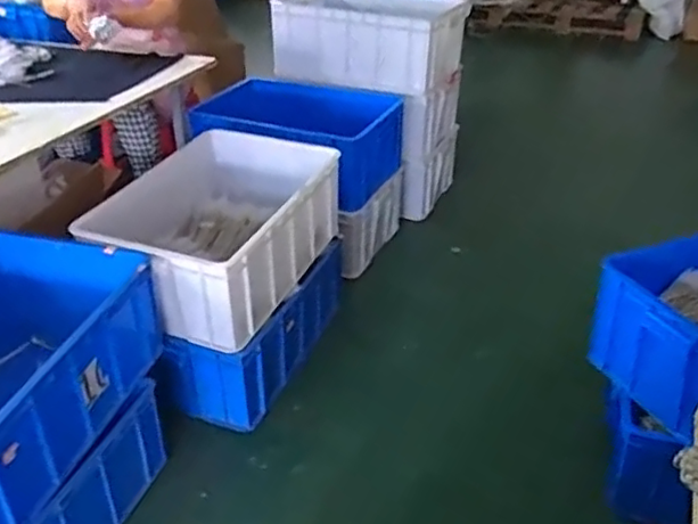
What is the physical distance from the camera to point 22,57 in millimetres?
1799

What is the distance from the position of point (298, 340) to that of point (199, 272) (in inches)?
19.47

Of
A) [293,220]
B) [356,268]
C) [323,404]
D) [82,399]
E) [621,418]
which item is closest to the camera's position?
[82,399]

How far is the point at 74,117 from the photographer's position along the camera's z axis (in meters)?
1.53

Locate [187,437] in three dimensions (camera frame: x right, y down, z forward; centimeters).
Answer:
(-38.7, 42.2, 165.6)

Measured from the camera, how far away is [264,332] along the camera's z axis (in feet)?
5.26

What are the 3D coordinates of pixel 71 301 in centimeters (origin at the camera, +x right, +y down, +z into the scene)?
(-60.6, 8.6, 150.8)

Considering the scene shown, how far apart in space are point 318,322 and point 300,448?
40.1 cm

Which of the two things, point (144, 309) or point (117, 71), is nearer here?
point (144, 309)

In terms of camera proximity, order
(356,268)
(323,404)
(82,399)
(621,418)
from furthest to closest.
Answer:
(356,268)
(323,404)
(621,418)
(82,399)

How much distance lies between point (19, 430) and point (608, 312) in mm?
1100

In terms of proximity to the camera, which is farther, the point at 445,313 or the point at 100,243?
the point at 445,313

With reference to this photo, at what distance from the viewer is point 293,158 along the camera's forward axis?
1.83m

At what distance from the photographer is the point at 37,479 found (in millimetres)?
1169

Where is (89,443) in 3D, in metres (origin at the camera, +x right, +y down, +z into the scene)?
(-0.485, 0.339, 1.290)

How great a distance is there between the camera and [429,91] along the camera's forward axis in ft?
7.45

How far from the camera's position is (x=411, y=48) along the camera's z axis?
2.18 meters

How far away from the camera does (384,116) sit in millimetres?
2101

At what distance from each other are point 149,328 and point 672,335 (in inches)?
41.03

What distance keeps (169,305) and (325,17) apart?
3.818 feet

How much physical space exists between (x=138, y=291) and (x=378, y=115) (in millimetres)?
1024

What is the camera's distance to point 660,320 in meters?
1.27
